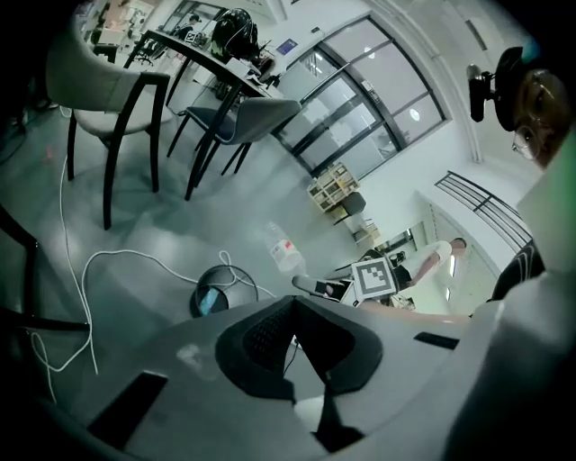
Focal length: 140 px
> What's the distance from my viewpoint to the spot at (283, 112)?
0.56 m
> Work out which of the spot at (307, 247) and the gray chair at (247, 117) is closer to the camera.
the gray chair at (247, 117)
> Work out how far the spot at (366, 139) is from the camera's viewpoint.
2.84 m
